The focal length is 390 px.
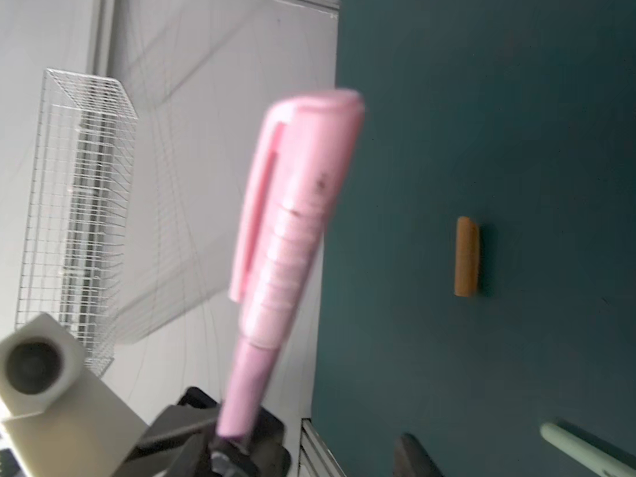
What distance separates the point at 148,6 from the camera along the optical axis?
2.114 ft

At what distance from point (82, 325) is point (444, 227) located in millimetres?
537

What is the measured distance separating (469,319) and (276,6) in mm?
639

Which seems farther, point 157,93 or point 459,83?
point 157,93

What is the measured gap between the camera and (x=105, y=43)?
605 mm

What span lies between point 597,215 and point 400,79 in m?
0.296

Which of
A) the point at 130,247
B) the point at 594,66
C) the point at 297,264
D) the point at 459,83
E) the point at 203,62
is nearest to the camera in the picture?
the point at 297,264

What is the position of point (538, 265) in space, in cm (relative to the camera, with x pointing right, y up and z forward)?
(14.3, -1.6, 26.1)

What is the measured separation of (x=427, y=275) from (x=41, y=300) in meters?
0.566

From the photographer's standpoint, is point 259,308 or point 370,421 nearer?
point 259,308

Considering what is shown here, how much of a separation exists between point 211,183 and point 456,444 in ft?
1.701

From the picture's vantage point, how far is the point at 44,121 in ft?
1.927

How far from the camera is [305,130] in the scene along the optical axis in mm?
66

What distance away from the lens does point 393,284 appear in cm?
43.6

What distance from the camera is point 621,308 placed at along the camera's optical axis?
0.688 ft

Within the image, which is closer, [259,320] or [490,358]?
[259,320]

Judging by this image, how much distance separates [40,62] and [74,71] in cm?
4.9

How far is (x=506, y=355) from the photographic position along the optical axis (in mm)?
280

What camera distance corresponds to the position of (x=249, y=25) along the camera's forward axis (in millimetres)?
697

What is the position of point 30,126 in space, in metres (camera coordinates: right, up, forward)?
(-0.448, 0.163, 0.586)

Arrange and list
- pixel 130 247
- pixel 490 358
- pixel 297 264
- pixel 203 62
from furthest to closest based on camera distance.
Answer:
pixel 203 62 → pixel 130 247 → pixel 490 358 → pixel 297 264

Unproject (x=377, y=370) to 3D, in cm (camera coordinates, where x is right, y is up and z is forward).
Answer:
(6.9, -14.3, 45.7)

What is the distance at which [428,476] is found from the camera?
0.077 m
